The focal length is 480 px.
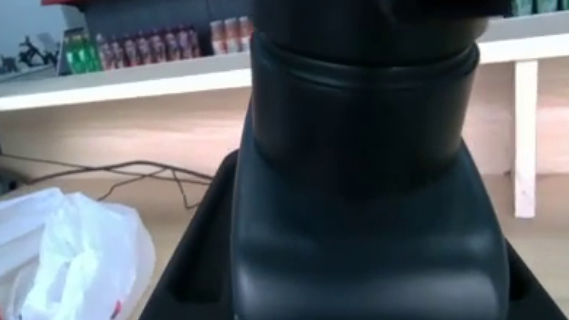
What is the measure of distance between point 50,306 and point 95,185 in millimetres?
375

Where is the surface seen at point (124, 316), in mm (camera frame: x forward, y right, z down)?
(417, -138, 135)

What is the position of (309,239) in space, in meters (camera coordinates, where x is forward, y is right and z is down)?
(0.067, 0.004, 0.011)

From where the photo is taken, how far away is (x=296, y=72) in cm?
6.5

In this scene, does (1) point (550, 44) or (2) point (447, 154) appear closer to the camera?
(2) point (447, 154)

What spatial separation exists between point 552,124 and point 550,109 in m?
0.017

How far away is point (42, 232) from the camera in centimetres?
51.5

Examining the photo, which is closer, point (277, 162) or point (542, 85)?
point (277, 162)

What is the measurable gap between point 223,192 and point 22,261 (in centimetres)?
48.8

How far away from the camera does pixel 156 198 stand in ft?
2.267

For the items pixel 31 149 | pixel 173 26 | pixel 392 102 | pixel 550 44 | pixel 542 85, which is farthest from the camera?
pixel 173 26

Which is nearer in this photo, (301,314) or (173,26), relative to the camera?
(301,314)

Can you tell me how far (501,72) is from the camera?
20.12 inches

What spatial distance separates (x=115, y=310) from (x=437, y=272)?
15.10 inches

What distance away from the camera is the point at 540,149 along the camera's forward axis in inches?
21.14

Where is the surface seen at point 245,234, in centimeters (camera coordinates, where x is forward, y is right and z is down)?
(6.9, -0.6, 1.1)

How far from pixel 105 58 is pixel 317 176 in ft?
7.736

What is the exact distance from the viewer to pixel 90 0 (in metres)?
2.326

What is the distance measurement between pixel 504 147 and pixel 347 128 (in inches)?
21.26

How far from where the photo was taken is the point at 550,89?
50.4cm

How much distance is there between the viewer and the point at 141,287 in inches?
18.01

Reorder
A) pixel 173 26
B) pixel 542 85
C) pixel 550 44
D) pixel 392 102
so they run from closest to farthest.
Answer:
pixel 392 102 < pixel 550 44 < pixel 542 85 < pixel 173 26

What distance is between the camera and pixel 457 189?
0.235 feet
